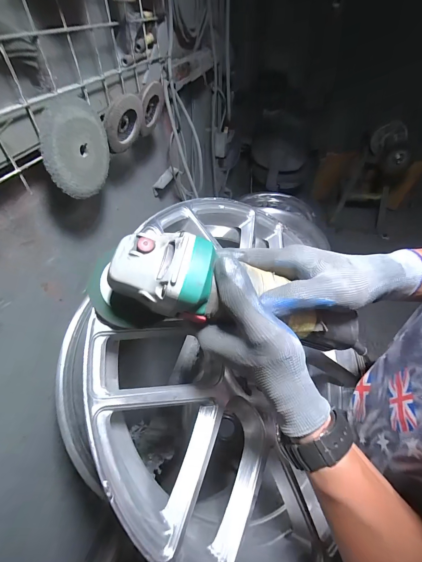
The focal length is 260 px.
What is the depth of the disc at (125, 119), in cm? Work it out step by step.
Edges: (129, 93), (115, 153)
Physical size: about 10.5 cm
Size in the image = sqrt((129 - 115)^2 + (153 - 93)^2) = 62 px
Distance from the camera = focal length * physical size / size in the image = 260 * 10.5 / 62 = 44.0 cm
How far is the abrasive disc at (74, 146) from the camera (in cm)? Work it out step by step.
Edges: (63, 95), (84, 199)
Physical size: about 15.4 cm
Size in the image = sqrt((84 - 63)^2 + (199 - 95)^2) = 106 px
Distance from the camera = focal length * physical size / size in the image = 260 * 15.4 / 106 = 37.8 cm
